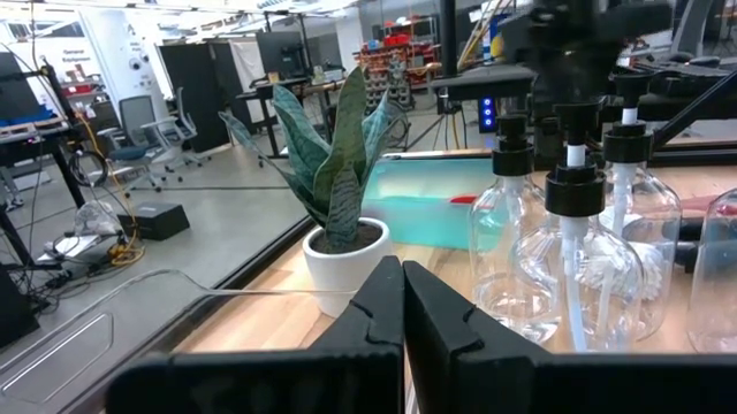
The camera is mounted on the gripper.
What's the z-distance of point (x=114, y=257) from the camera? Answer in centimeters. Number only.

279.8

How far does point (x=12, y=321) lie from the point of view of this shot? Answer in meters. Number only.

2.059

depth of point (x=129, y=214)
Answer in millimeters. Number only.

3126

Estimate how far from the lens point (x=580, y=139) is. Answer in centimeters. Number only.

21.5

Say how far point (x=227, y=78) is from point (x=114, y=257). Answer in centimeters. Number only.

258.5

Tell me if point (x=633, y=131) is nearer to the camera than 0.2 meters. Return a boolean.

false

